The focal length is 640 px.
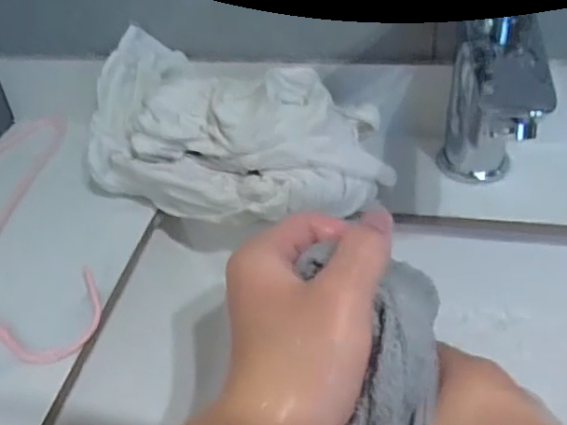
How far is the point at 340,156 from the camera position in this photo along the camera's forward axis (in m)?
0.41

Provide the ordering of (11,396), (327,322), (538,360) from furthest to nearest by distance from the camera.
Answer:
(538,360)
(11,396)
(327,322)

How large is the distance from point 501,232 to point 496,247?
1.3 cm

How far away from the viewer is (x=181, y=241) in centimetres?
48.7

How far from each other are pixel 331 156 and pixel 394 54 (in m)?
0.12

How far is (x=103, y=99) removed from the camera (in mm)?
467

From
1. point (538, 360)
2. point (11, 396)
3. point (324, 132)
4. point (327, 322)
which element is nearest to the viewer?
point (327, 322)

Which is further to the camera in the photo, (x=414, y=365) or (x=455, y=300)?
(x=455, y=300)

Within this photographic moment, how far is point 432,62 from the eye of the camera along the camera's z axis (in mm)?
477

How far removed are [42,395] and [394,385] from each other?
192 mm

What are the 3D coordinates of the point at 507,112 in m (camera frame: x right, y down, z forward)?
(0.106, -0.047, 0.310)

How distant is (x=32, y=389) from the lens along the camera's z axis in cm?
34.6

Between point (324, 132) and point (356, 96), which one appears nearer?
point (324, 132)

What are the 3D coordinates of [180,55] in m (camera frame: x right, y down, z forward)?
(-0.082, -0.124, 0.506)

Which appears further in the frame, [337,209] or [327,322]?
[337,209]

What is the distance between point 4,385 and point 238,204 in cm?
17.4

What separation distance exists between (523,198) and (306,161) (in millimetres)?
189

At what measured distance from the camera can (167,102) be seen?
419mm

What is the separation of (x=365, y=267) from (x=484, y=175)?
22.6 centimetres

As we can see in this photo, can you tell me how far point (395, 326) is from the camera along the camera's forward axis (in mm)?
280

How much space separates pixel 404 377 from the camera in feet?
0.90

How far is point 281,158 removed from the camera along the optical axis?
40.2cm

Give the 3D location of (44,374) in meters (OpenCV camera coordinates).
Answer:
(-0.133, 0.090, 0.352)
